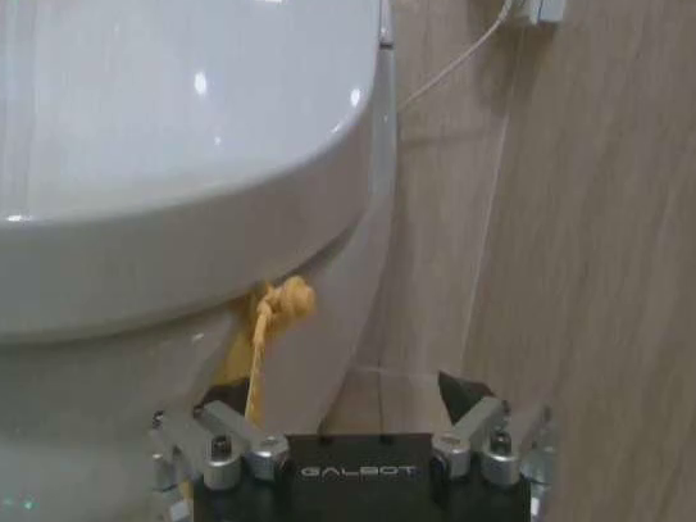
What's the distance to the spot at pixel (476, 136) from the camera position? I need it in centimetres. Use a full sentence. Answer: The spot at pixel (476, 136) has a depth from the camera of 76 centimetres.
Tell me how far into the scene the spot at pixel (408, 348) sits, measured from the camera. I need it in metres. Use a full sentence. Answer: In camera coordinates, the spot at pixel (408, 348) has a depth of 0.82 metres.
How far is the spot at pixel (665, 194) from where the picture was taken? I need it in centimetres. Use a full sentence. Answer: The camera sees the spot at pixel (665, 194) at a depth of 38 centimetres.
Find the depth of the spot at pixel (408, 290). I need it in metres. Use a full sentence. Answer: Seen from the camera, the spot at pixel (408, 290) lies at a depth of 0.81 metres.
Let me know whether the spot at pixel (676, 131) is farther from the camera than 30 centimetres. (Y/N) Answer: Y
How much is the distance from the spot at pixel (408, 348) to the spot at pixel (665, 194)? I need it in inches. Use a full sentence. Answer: The actual distance between the spot at pixel (408, 348) and the spot at pixel (665, 194) is close to 20 inches.
